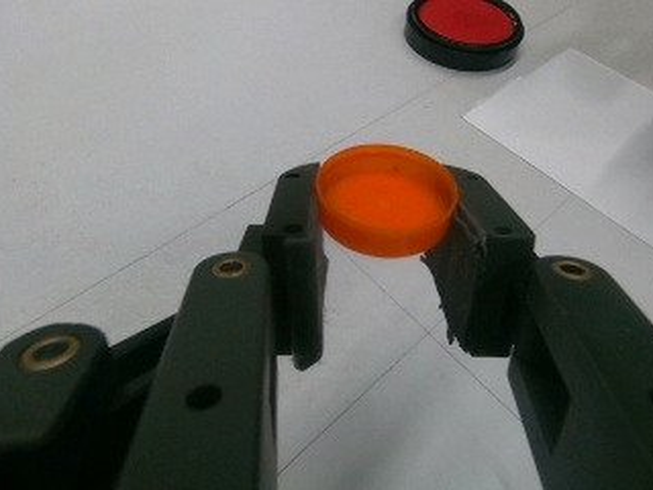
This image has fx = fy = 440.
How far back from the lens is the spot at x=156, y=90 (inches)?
8.9
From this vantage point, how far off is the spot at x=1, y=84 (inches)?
8.8
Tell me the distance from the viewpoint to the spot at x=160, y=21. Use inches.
10.3
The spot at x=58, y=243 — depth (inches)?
6.8
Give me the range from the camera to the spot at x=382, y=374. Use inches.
5.8
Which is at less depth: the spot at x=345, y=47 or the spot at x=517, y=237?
spot at x=517, y=237
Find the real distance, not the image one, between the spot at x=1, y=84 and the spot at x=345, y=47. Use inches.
7.0
